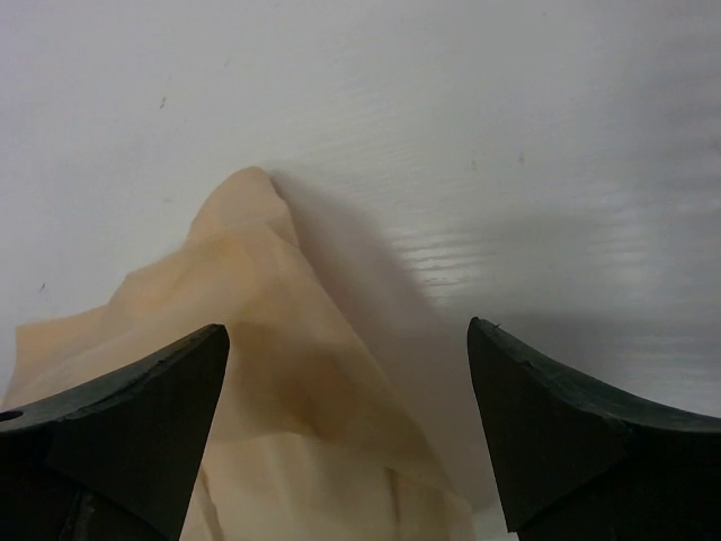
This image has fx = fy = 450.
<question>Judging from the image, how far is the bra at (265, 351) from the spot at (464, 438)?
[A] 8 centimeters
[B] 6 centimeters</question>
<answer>[A] 8 centimeters</answer>
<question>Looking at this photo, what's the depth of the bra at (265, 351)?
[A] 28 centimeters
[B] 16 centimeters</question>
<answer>[B] 16 centimeters</answer>
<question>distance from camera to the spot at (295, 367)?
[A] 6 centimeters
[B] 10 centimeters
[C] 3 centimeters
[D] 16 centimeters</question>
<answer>[D] 16 centimeters</answer>
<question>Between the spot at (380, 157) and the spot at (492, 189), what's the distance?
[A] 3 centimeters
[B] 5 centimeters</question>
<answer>[B] 5 centimeters</answer>
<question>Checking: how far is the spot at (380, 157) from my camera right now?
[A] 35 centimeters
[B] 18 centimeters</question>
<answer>[B] 18 centimeters</answer>
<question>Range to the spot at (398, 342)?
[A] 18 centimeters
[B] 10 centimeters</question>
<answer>[A] 18 centimeters</answer>
